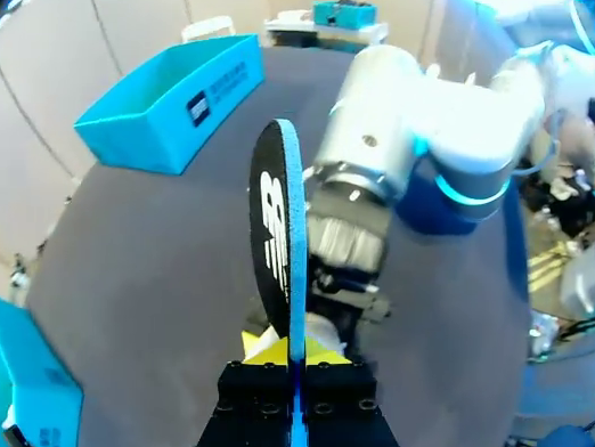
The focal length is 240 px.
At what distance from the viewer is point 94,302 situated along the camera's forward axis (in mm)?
267

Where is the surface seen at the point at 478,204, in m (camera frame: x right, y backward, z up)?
(0.206, -0.219, 0.027)

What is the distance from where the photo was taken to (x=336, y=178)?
203 mm

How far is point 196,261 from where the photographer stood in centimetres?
30.0

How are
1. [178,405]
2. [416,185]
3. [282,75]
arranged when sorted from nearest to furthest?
[178,405] → [416,185] → [282,75]

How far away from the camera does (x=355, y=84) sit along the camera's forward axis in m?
0.219

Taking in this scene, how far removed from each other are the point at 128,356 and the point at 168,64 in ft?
2.403

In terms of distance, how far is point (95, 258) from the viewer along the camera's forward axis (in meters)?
0.308

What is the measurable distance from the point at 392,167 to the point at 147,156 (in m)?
0.388

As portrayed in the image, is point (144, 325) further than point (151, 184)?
No

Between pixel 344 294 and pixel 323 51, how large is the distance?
80.8 centimetres

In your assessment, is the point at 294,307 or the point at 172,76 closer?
the point at 294,307

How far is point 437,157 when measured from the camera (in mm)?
201

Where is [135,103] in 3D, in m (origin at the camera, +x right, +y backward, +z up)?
(-0.429, -0.479, 0.335)

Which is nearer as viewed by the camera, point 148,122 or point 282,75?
point 148,122

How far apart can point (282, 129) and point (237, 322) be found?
23.2cm

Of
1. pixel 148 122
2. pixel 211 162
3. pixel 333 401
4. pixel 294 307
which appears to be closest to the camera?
pixel 333 401

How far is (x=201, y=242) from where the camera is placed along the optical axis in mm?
315

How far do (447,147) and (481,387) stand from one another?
30.2cm

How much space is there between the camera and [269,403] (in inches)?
2.58

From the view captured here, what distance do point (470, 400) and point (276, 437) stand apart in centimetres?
31.1

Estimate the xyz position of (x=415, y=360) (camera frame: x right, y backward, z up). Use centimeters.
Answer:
(14.0, -22.5, -15.8)

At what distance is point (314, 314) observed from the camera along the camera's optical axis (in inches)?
7.61
